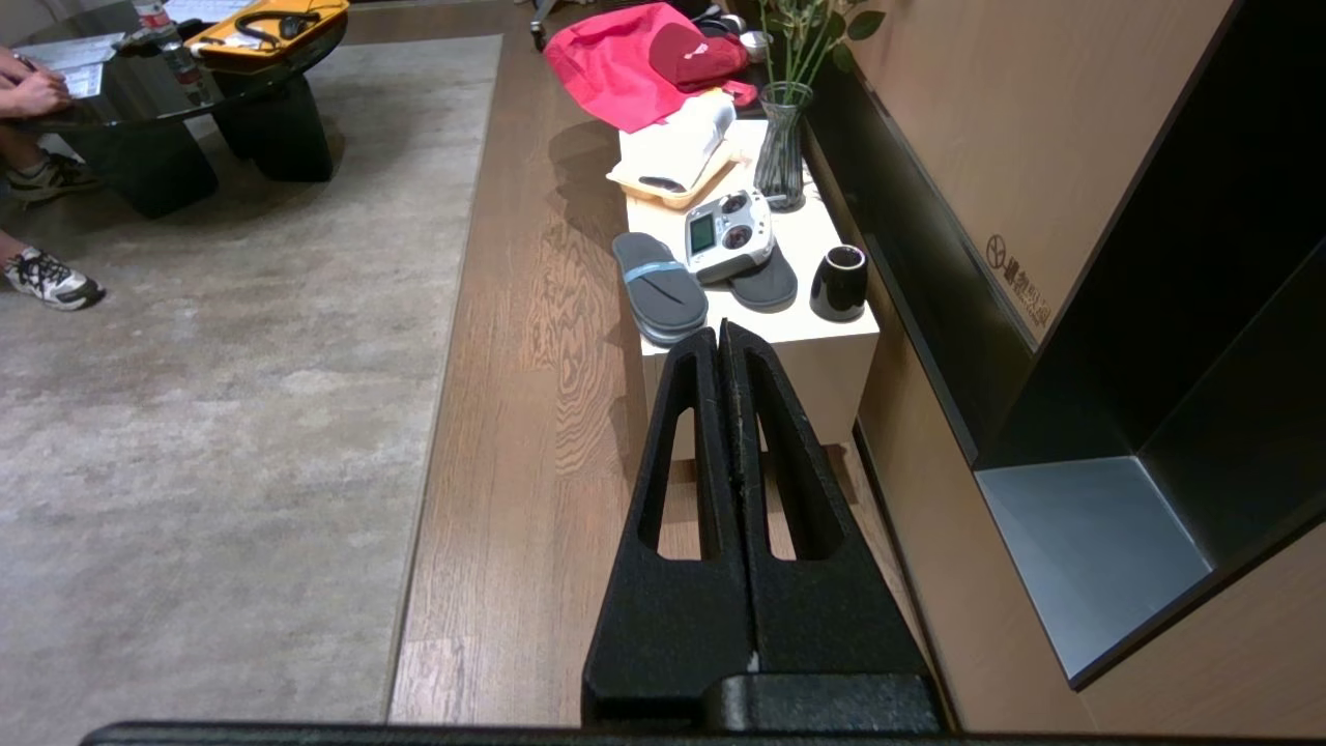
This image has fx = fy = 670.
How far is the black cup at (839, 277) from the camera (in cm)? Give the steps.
Real span ≈ 12.1 cm
Edge pixels: (835, 320), (843, 245)
Apparent span = √((843 - 835)² + (320 - 245)²) = 75 px
Distance = focal length · real span / apparent span = 670 · 12.1 / 75 = 108.1 cm
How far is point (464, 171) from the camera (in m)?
2.189
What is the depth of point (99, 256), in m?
1.933
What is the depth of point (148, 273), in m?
1.873
